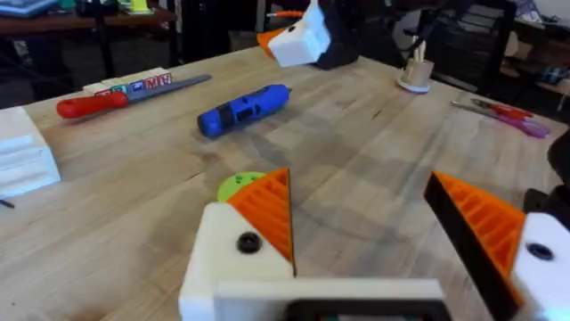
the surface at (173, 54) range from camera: 280.1 centimetres.
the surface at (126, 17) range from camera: 134.0 centimetres.
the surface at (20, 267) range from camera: 29.6 centimetres.
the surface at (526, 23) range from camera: 153.5 centimetres.
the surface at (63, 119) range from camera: 49.8 centimetres.
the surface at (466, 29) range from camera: 153.0 centimetres.
